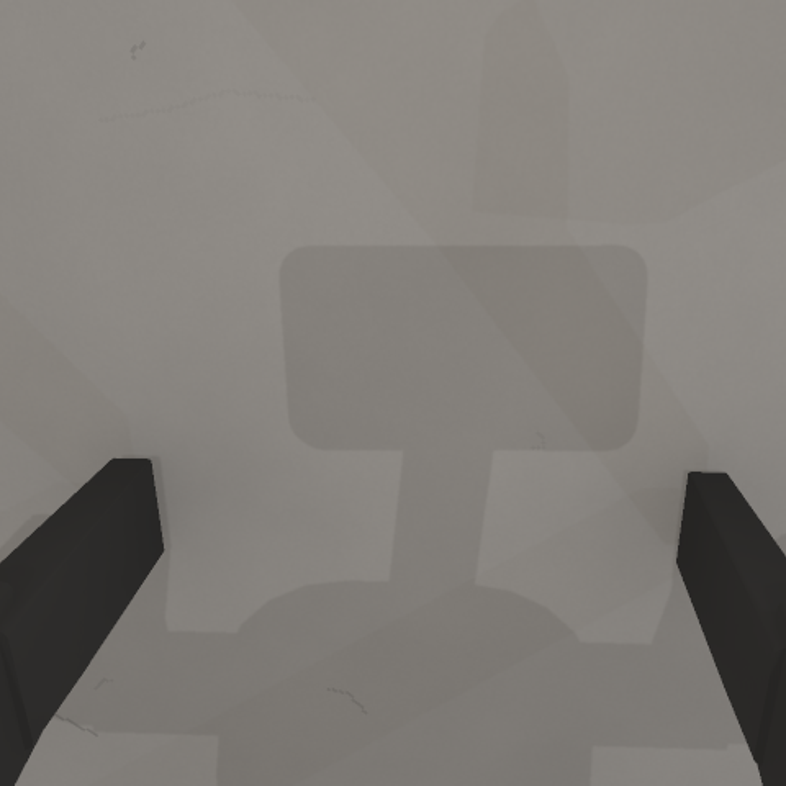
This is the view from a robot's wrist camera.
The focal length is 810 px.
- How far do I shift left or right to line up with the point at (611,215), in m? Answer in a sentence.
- The side offset from the fingertips to the point at (611,215) works out to 0.033 m right.
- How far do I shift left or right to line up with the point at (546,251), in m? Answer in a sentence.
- The side offset from the fingertips to the point at (546,251) works out to 0.022 m right.
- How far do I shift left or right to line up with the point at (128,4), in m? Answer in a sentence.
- The side offset from the fingertips to the point at (128,4) works out to 0.043 m left.
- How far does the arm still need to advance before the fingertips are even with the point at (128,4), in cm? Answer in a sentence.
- Along the gripper's pointing direction, the point at (128,4) lies ahead of the fingertips by 0.8 cm.
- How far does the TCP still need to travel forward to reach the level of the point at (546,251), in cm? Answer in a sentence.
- Ignoring sideways offset, the point at (546,251) is ahead of the fingertips along the tool axis by 0.5 cm.
